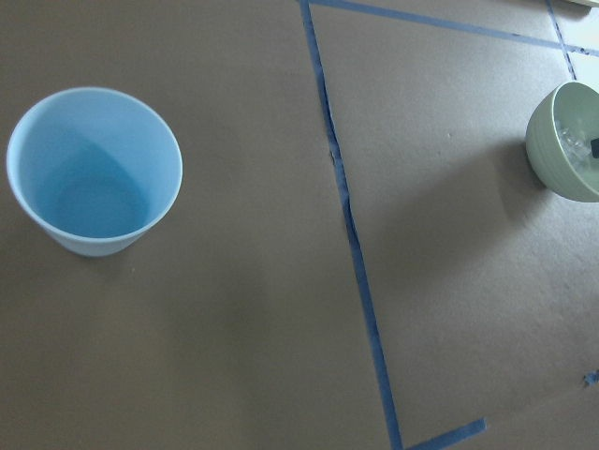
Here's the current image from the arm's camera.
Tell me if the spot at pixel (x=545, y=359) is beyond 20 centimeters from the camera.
Yes

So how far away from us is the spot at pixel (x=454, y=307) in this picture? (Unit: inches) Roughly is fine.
15 inches

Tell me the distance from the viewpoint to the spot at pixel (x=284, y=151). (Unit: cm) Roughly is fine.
35 centimeters

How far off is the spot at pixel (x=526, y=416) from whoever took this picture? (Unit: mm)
385 millimeters

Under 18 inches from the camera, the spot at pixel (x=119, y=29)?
Yes

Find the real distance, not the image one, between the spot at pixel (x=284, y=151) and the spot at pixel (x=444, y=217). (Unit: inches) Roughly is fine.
6 inches

